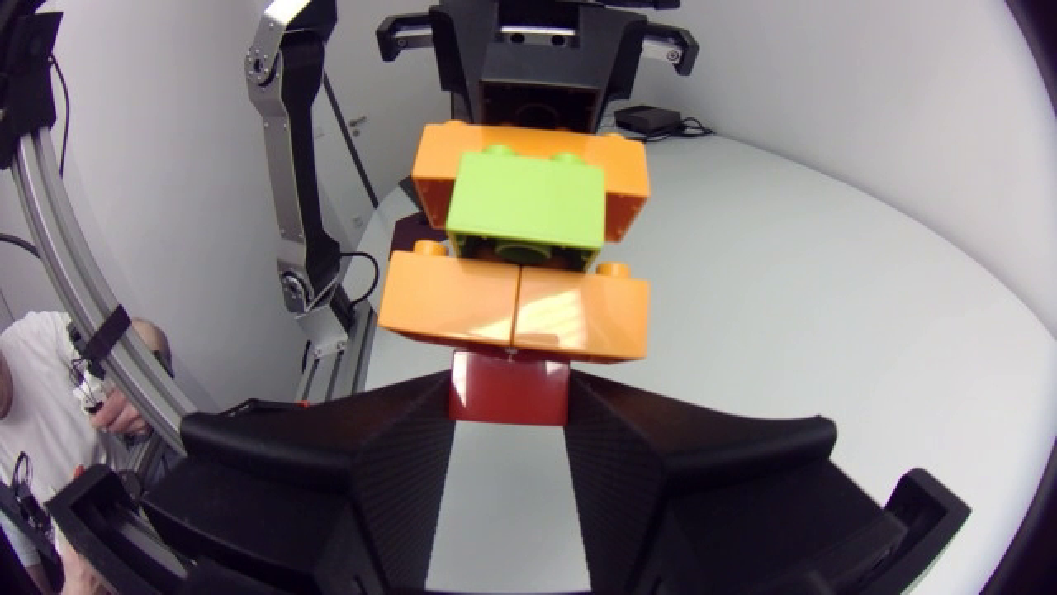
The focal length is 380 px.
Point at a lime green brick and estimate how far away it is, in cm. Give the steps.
Location: (526, 199)
Opposite edges: (453, 194), (604, 214)
Apparent span = √((604 - 453)² + (214 - 194)²) = 152 px
Real span ≈ 3.1 cm
Depth = focal length · real span / apparent span = 380 · 3.1 / 152 = 7.8 cm
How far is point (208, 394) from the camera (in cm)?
106.2
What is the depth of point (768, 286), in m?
0.366
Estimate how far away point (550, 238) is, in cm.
7.3
